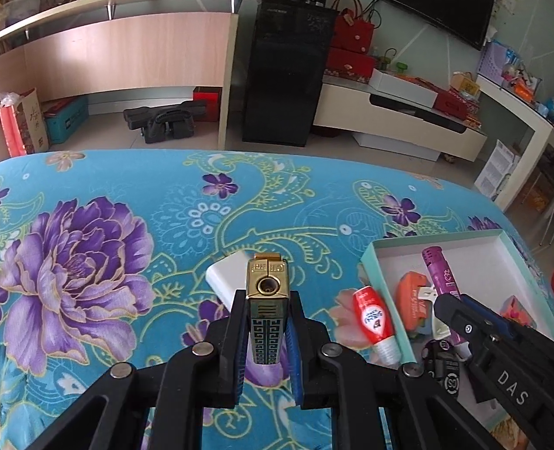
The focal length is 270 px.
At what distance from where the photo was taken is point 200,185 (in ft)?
1.012

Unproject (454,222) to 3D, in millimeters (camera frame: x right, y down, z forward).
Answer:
(282, -5, 358)

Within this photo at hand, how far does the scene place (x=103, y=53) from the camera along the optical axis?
916 mm

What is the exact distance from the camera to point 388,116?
4.103 feet

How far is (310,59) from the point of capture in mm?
997

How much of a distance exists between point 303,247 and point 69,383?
25.7 centimetres

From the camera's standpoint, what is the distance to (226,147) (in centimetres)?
119.5

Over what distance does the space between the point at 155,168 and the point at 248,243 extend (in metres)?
0.169

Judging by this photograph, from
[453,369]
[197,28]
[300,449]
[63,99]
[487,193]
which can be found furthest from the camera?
[487,193]

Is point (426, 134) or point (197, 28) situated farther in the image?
point (426, 134)

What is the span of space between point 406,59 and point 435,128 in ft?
1.628

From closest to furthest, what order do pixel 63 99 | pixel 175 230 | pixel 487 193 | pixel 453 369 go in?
1. pixel 453 369
2. pixel 175 230
3. pixel 63 99
4. pixel 487 193

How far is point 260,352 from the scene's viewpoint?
13.0 centimetres

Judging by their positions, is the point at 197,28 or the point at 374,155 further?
the point at 374,155

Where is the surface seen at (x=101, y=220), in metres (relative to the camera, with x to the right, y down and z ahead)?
(-0.193, -0.005, 0.251)

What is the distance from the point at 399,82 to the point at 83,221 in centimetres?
147.6

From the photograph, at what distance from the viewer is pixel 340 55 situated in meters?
1.161

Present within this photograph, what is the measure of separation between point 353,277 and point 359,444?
0.231 m

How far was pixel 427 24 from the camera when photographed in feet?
3.767

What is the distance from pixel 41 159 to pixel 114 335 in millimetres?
340

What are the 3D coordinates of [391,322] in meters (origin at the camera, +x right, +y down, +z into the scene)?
(0.103, 0.086, 0.213)

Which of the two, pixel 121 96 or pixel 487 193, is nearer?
pixel 121 96

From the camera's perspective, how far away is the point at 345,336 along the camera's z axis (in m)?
0.216
